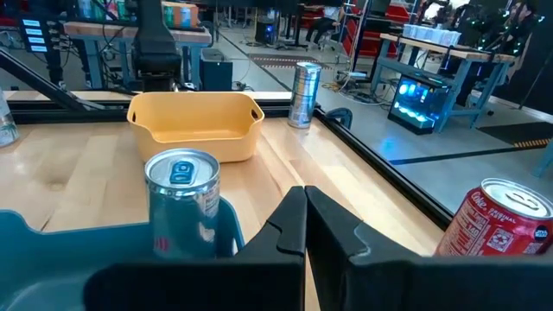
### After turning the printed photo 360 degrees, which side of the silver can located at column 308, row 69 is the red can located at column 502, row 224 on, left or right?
right

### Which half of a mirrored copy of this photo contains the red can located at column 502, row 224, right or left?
left

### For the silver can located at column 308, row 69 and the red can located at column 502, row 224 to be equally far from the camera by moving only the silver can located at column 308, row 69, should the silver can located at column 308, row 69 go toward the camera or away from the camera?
toward the camera

